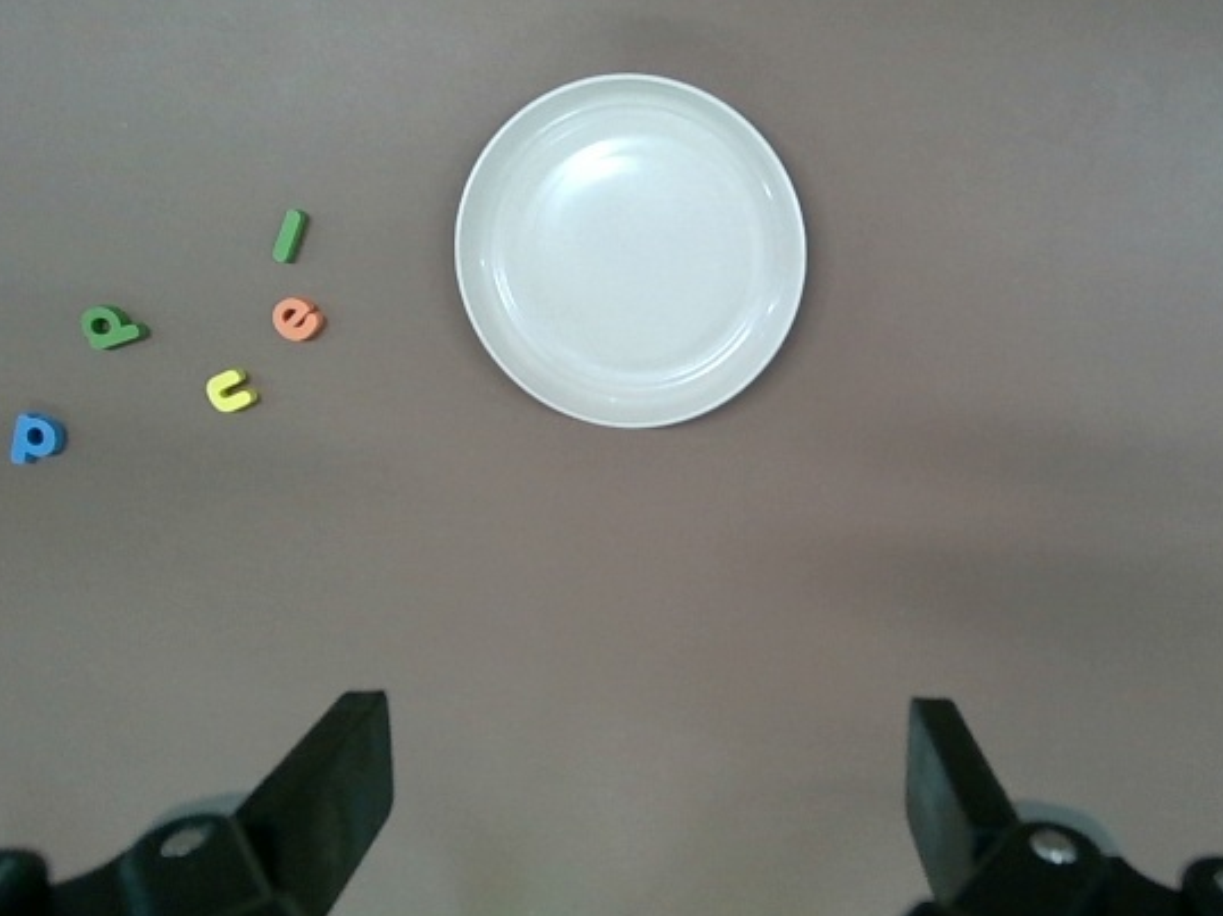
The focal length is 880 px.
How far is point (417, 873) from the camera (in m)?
0.613
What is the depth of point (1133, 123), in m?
0.502
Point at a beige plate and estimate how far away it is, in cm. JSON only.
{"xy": [630, 251], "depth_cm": 51.7}
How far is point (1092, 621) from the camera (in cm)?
56.5
